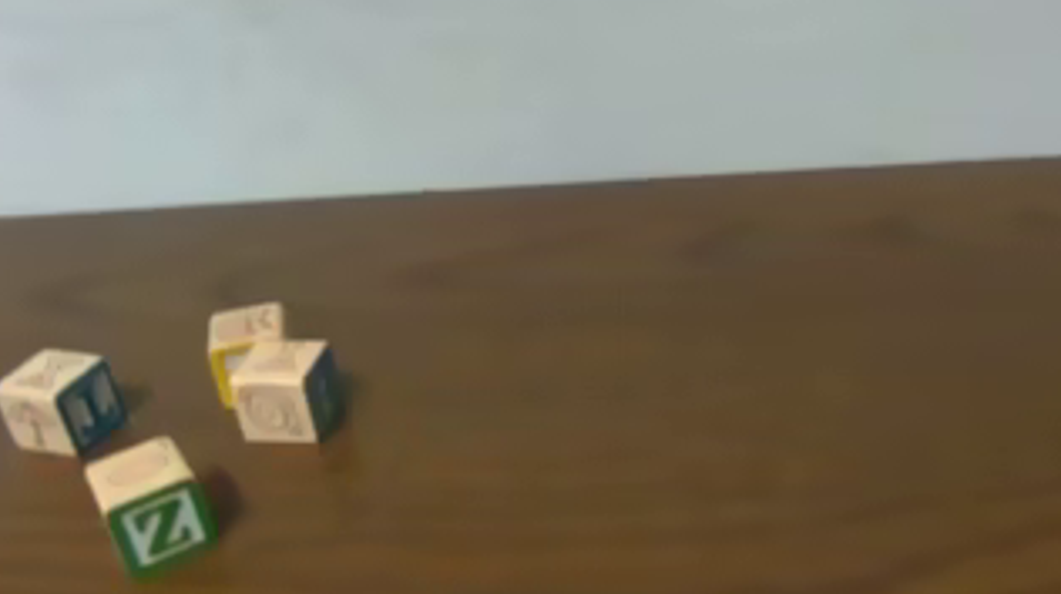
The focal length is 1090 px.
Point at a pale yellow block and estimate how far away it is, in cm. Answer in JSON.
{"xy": [25, 390], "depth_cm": 40.8}
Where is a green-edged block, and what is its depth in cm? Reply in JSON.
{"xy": [166, 521], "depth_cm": 36.2}
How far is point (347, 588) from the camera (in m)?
0.352
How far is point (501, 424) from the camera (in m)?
0.426
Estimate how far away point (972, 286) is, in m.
0.494
